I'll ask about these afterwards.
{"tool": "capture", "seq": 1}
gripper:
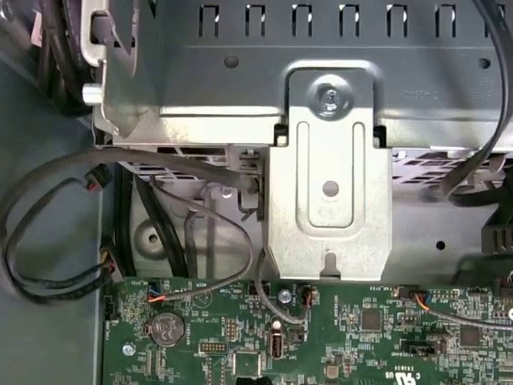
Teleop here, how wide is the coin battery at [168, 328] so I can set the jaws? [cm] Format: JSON {"value_cm": 2.0}
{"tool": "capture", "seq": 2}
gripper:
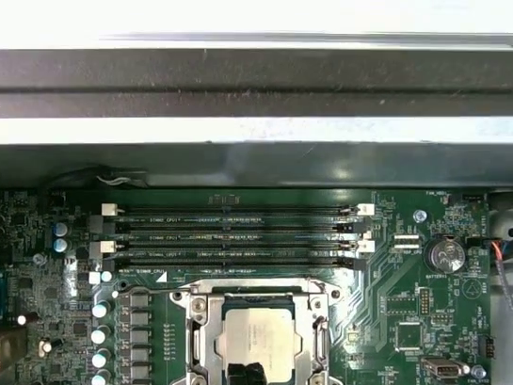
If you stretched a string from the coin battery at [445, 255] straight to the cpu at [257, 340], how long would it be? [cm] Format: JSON {"value_cm": 12.2}
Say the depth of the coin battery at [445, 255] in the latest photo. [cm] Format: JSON {"value_cm": 21.8}
